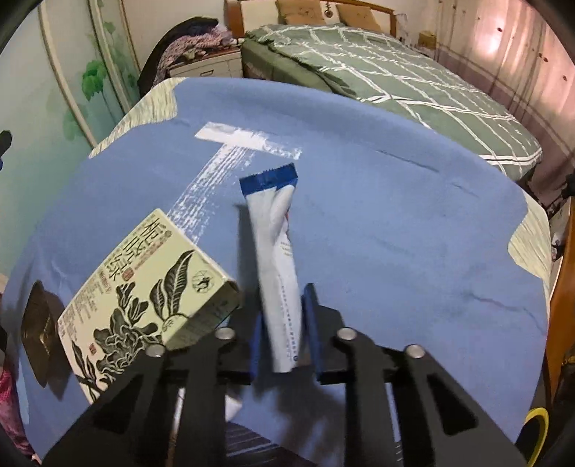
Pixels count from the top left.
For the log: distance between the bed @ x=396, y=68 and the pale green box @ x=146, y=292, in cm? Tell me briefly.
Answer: approx 159.6 cm
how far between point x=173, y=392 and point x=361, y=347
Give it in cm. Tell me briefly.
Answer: approx 7.0 cm
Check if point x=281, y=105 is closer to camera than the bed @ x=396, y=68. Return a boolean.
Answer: True
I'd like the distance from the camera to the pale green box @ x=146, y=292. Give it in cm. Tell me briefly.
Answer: Maybe 9.8 cm.
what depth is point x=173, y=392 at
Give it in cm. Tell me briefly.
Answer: About 5.8 cm from the camera.
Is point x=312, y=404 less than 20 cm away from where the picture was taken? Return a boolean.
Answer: True
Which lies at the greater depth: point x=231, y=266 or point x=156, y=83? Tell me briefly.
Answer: Point x=156, y=83.
